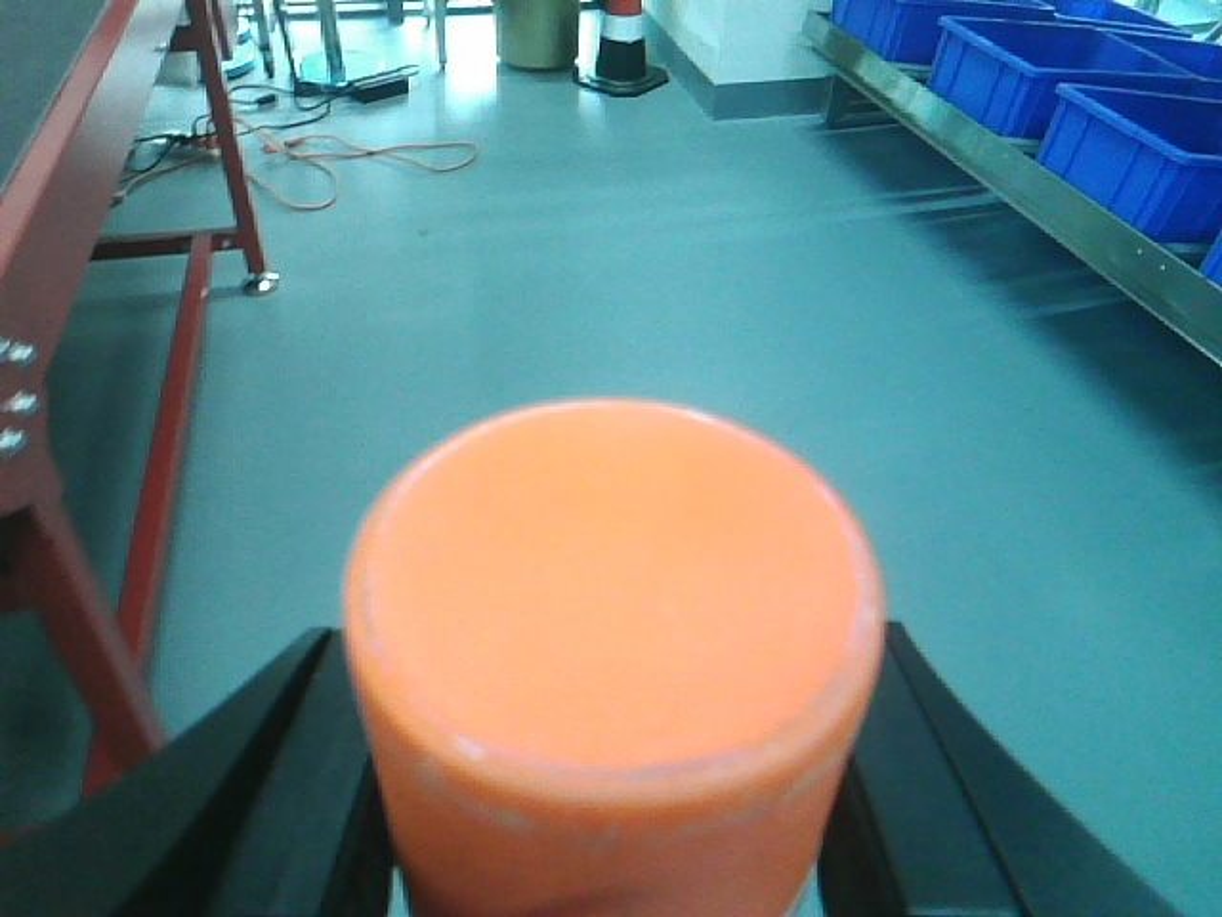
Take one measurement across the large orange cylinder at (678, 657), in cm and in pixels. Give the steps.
True size ≈ 4.6 cm
Edge pixels: (348, 657), (881, 657)
Apparent size = 881 − 348 = 533 px
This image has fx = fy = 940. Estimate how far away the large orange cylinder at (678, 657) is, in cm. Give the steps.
Depth = focal length × true size / apparent size = 940 × 4.6 / 533 = 8.1 cm
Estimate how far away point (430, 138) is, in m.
2.726
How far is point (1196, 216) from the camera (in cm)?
166.8
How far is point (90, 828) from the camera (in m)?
0.078
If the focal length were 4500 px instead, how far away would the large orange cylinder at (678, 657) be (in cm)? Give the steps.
Depth = focal length × true size / apparent size = 4500 × 4.6 / 533 = 38.8 cm
